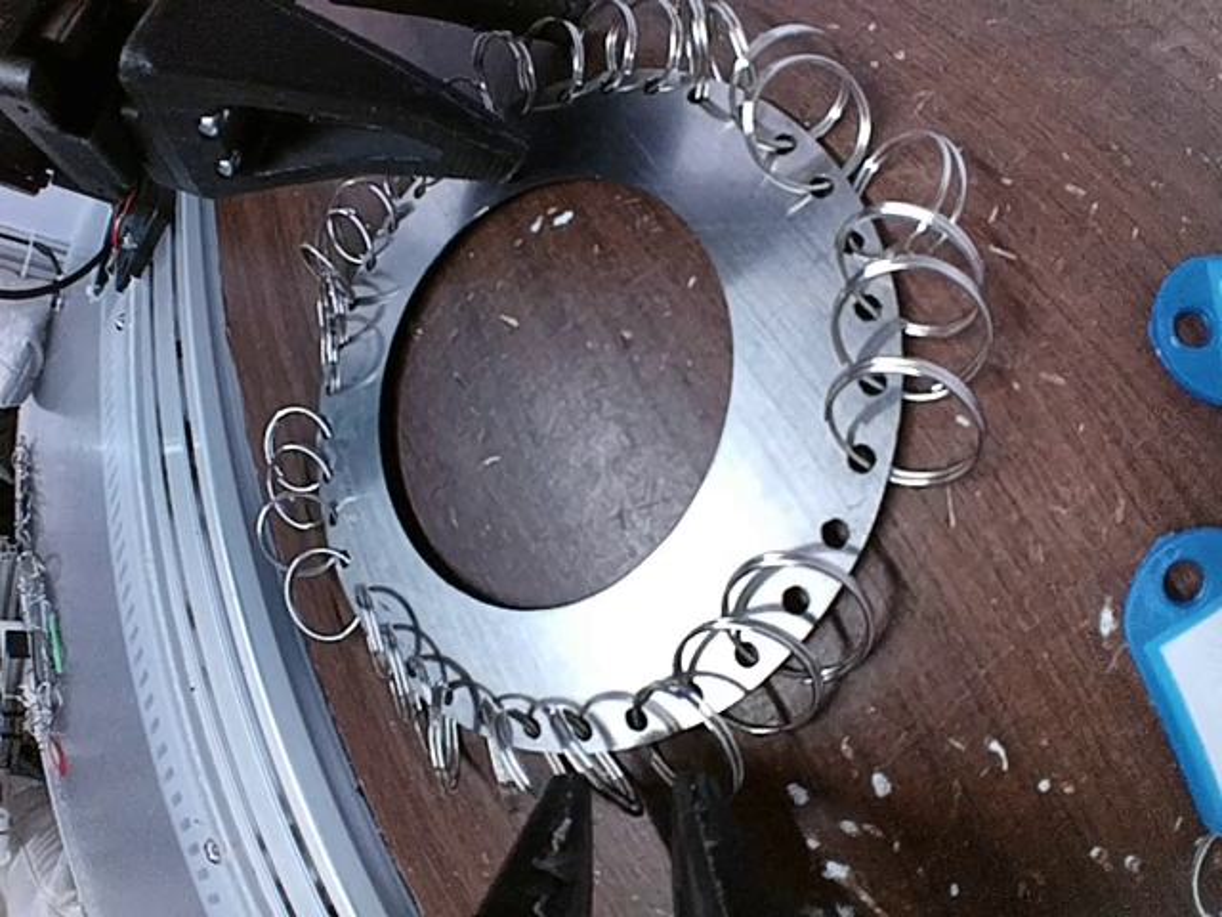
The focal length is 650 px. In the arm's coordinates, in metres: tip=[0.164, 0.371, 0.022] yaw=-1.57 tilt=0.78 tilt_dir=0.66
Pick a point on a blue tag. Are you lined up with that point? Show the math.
Blue tag: at (1173, 635)
Going straight down, the gripper lands at: (661, 783)
Offset right in the image ≈ 0.080 m
Offset up in the image ≈ 0.024 m
Image right, in the arm's axes = (cos(yaw), sin(yaw)) = (cos(-1.57), sin(-1.57)) = (0.001, -1.000)
Image up, in the arm's axes = (-sin(yaw), cos(yaw)) = (1.000, 0.001)
Move = offset right · image right + offset up · image up = 0.080 · (0.001, -1.000) + 0.024 · (1.000, 0.001) = (0.024, -0.080) m
Goal = tip + move = (0.164, 0.371) + (0.024, -0.080) = (0.188, 0.291) m
Length of the move = √(0.024² + (-0.080)²) = 0.084 m
Lined up (within 0.02 m)? 0.084 ≥ 0.02, so no
